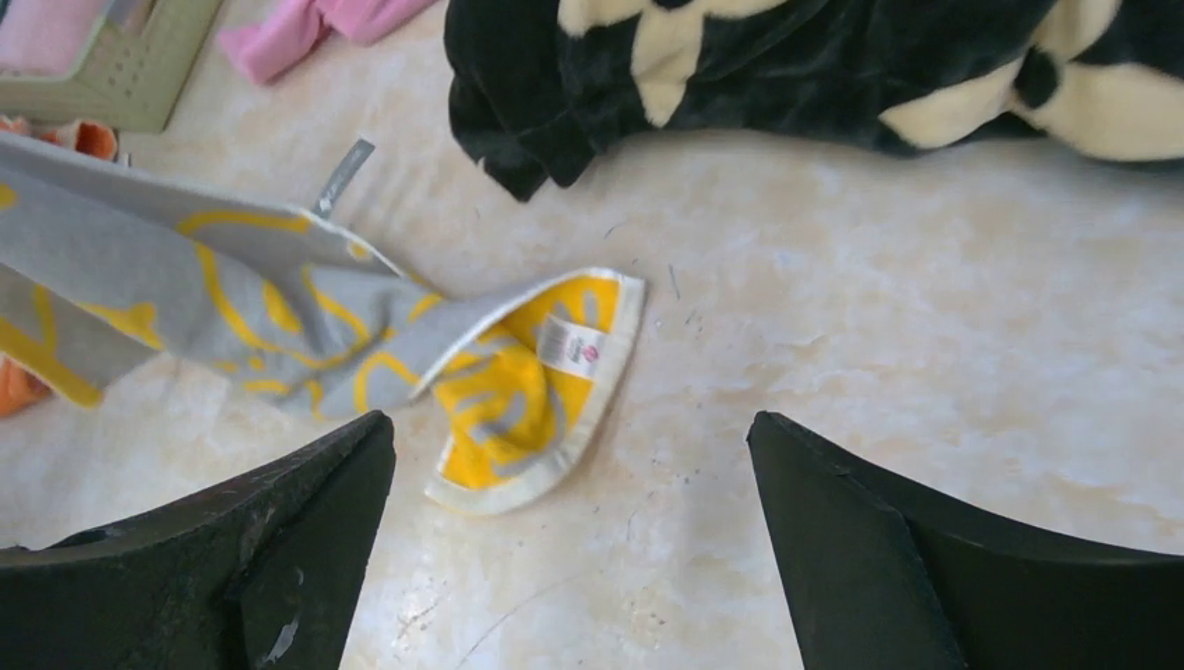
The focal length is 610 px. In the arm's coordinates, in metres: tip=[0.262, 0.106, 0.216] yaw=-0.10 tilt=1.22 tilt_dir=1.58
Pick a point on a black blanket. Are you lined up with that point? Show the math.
Black blanket: at (902, 77)
Spot straight below the gripper: (686, 493)
Offset right in the image ~ 0.123 m
Offset up in the image ~ 0.182 m
Image right, in the arm's axes = (cos(yaw), sin(yaw)) = (cos(-0.10), sin(-0.10)) = (0.995, -0.100)
Image up, in the arm's axes = (-sin(yaw), cos(yaw)) = (0.100, 0.995)
Move = offset right * image right + offset up * image up = 0.123 * (0.995, -0.100) + 0.182 * (0.100, 0.995) = (0.141, 0.169) m
Goal = tip + move = (0.262, 0.106) + (0.141, 0.169) = (0.403, 0.275) m
Length of the move = sqrt(0.141**2 + 0.169**2) = 0.220 m
Lined up (within 0.02 m)? 0.220 >= 0.02, so no
